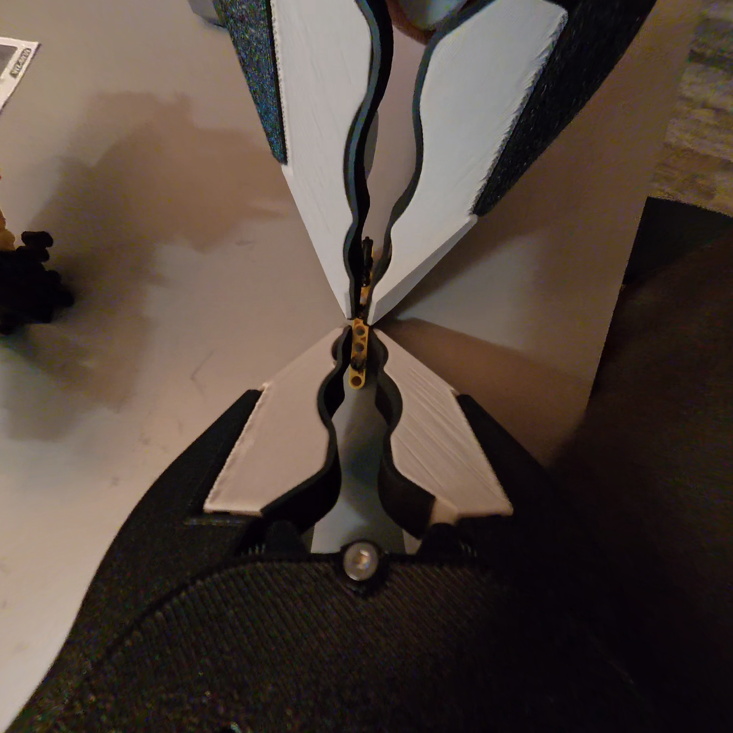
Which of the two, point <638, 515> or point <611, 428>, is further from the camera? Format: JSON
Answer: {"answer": "point <611, 428>"}
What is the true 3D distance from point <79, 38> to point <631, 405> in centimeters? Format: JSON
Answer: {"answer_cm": 39.6}
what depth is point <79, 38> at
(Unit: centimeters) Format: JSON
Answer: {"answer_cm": 21.0}
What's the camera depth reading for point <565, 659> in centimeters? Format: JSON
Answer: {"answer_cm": 4.2}
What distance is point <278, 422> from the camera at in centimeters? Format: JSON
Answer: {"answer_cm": 8.5}
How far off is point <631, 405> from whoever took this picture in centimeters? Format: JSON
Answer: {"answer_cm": 12.5}
